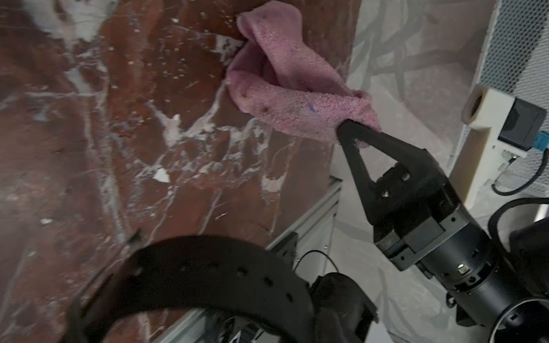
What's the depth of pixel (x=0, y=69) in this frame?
I'd say 16.1 cm.

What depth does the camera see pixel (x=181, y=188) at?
I'd say 28.8 cm.

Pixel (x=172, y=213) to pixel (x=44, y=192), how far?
10.3 cm or so.

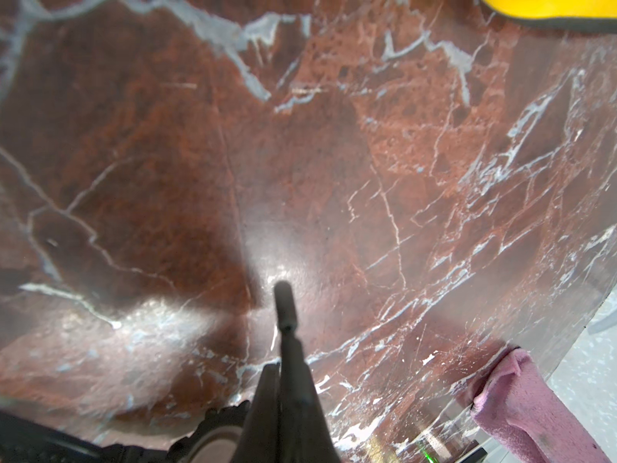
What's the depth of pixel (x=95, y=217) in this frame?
I'd say 6.3 cm.

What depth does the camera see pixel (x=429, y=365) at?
I'd say 21.5 cm.

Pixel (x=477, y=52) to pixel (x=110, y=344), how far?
16.3 cm or so.

